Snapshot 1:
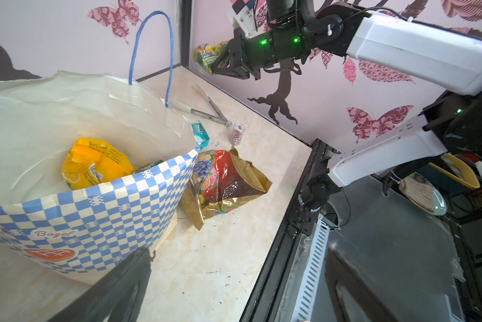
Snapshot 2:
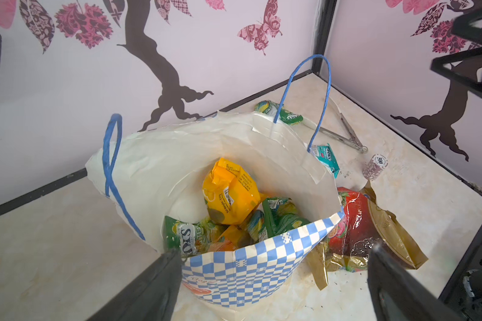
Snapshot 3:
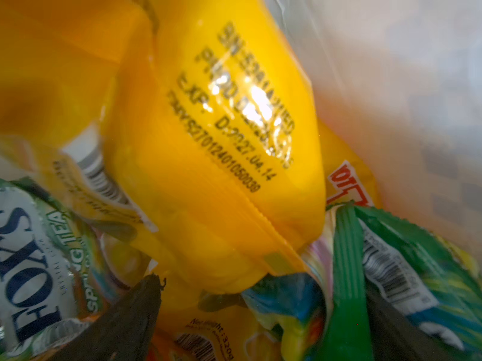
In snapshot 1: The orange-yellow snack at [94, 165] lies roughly 16 inches from the fingertips.
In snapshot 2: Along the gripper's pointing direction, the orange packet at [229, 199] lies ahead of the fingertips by 11 inches.
